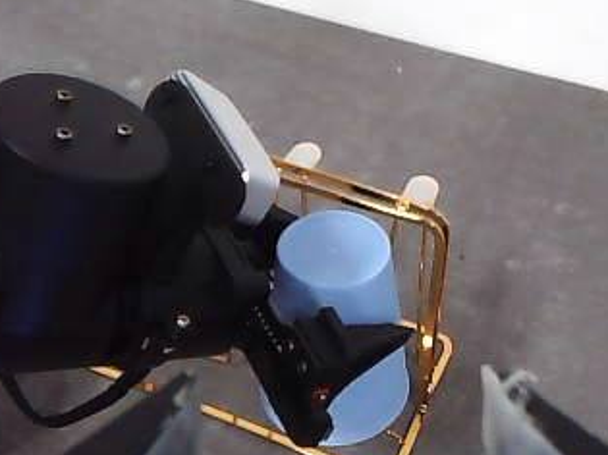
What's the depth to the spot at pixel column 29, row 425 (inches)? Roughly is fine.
Around 22in.

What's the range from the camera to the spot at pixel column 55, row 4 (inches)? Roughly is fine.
Close to 37in.

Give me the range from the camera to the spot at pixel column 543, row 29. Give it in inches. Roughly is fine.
It's about 33in away.

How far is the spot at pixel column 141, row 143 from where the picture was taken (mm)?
306mm.

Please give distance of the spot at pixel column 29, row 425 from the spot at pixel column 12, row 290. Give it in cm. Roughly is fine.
29cm or so.

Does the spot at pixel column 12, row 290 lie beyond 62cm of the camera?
no

